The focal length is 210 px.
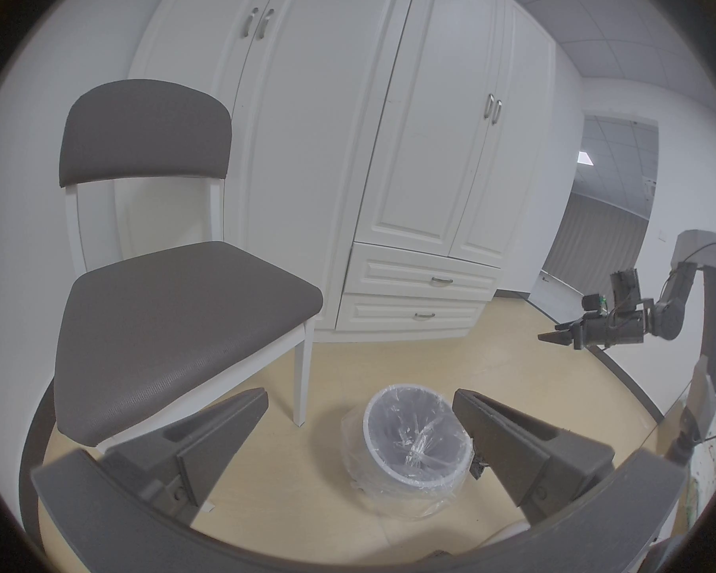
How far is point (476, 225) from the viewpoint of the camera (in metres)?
0.753

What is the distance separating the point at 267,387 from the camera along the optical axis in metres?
0.598

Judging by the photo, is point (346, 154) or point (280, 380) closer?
point (346, 154)

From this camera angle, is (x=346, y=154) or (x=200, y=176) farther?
(x=346, y=154)

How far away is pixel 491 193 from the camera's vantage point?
27.41 inches

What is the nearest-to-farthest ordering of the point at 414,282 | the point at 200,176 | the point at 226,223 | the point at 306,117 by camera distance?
the point at 200,176 < the point at 306,117 < the point at 226,223 < the point at 414,282

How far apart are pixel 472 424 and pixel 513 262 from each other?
7.337 ft

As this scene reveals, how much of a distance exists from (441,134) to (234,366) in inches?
31.42

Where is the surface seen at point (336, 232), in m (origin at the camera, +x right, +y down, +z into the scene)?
(-0.068, -0.168, 0.627)

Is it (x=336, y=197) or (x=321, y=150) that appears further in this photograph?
(x=336, y=197)

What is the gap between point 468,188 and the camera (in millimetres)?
664

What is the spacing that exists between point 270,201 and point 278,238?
4.33 inches

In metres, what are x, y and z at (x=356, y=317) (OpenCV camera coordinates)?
(-0.008, 0.122, 0.810)

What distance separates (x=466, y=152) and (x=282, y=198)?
2.087 feet

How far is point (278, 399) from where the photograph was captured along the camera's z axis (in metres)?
0.564

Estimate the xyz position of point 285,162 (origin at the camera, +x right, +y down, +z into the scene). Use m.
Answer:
(-0.197, -0.336, 0.492)

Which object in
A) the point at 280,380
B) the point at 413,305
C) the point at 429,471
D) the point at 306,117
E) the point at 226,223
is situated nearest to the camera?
the point at 429,471

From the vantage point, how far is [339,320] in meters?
0.797

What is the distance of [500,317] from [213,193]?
1.925 meters

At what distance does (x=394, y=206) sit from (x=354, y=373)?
23.97 inches

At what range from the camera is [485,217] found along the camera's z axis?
0.742m

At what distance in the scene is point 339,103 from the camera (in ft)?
1.463

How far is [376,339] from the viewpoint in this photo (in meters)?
0.913
